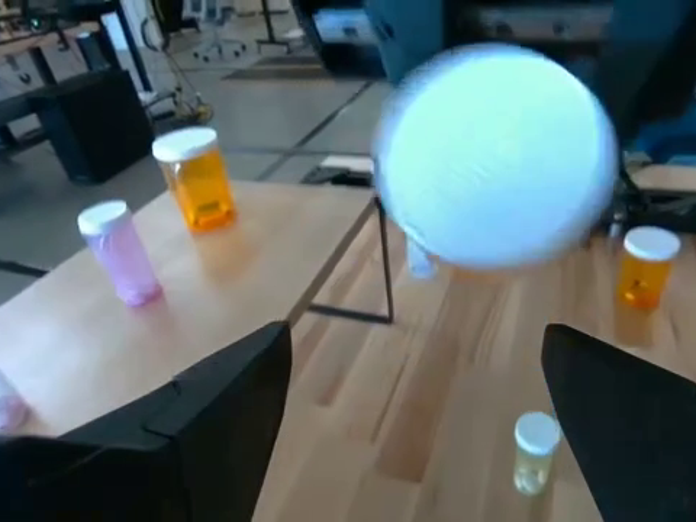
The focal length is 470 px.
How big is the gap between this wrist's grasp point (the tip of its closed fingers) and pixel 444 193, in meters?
0.037

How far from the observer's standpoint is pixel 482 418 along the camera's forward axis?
14.30 inches

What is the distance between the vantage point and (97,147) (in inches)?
125.27

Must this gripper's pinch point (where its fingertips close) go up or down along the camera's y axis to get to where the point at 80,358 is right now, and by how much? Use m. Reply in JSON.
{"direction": "down", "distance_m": 0.034}

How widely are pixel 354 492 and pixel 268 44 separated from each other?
20.374 feet

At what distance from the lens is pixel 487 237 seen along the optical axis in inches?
3.49

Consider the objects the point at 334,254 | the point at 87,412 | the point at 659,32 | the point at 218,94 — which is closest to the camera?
the point at 659,32

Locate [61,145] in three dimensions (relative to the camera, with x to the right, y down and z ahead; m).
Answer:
(-1.820, -0.736, 3.128)

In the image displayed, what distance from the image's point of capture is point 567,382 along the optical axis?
0.092m

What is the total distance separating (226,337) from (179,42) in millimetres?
5861

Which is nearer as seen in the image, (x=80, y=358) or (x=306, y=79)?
(x=80, y=358)

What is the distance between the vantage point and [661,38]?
13.0cm

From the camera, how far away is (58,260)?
2.461 metres

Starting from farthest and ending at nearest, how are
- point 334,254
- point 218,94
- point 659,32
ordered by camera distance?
point 218,94, point 334,254, point 659,32

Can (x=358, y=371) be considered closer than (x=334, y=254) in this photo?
No

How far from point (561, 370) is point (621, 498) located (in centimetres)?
2.6

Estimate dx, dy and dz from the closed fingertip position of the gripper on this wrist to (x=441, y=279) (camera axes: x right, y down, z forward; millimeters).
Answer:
(85, 0, 407)

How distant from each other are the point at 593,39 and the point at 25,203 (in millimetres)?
3678

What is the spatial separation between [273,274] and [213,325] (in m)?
0.053

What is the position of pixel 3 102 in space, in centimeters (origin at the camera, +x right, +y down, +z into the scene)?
(-222.3, -102.9, 320.3)

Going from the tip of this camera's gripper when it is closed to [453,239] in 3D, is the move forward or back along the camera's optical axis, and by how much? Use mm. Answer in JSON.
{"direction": "back", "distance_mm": 18}

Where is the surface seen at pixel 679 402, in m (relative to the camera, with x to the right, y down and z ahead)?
(0.049, 0.021, 0.065)

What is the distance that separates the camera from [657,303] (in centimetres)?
43.0

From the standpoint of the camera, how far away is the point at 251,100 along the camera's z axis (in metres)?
4.232

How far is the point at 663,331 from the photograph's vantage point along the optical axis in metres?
0.405

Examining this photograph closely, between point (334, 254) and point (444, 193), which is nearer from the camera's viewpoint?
point (444, 193)

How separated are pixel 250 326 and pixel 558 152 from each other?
8.48 inches
